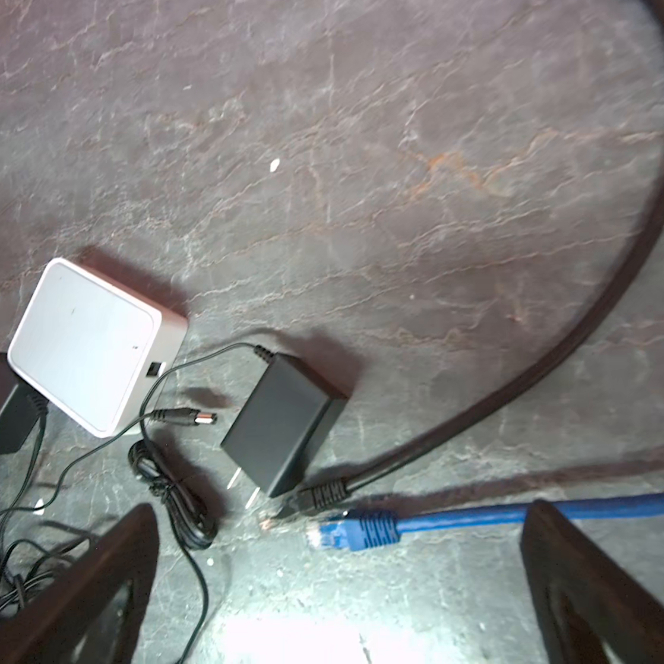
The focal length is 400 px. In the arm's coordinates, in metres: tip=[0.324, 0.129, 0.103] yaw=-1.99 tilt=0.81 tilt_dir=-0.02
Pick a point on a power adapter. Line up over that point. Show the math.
Power adapter: pixel (277, 435)
Where the gripper would land: (409, 472)
Offset right in the picture ≈ -0.052 m
Offset up in the picture ≈ 0.016 m
Picture right, in the arm's axes = (cos(yaw), sin(yaw)) = (cos(-1.99), sin(-1.99)) = (-0.407, -0.913)
Picture up, in the arm's axes = (-sin(yaw), cos(yaw)) = (0.913, -0.407)
Move = offset right · picture right + offset up · picture up = -0.052 · (-0.407, -0.913) + 0.016 · (0.913, -0.407) = (0.036, 0.041) m
New position = tip + move = (0.324, 0.129) + (0.036, 0.041) = (0.360, 0.170) m
Length of the move = √(0.036² + 0.041²) = 0.055 m
Lined up to begin with (within 0.02 m)? 0.055 ≥ 0.02, so no
